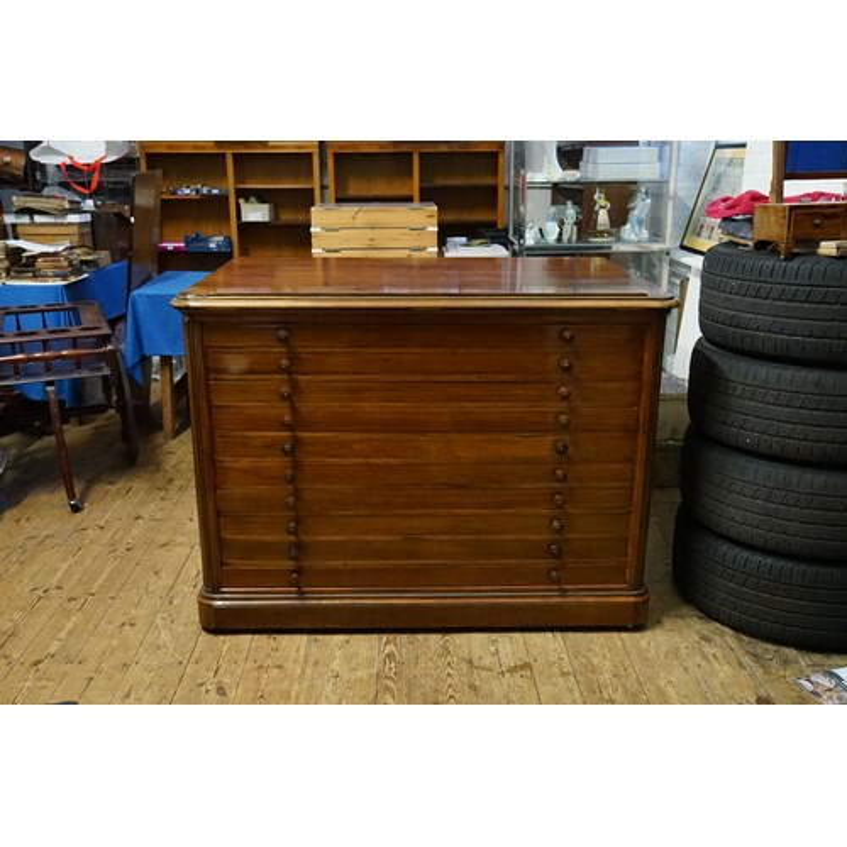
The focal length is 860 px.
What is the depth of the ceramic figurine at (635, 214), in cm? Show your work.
Endpoints: (640, 187), (636, 241)
Real span ≈ 31.5 cm
Span in the image = √((640 - 636)² + (241 - 187)²) = 54 px
Distance = focal length · real span / span in the image = 860 · 31.5 / 54 = 501.7 cm
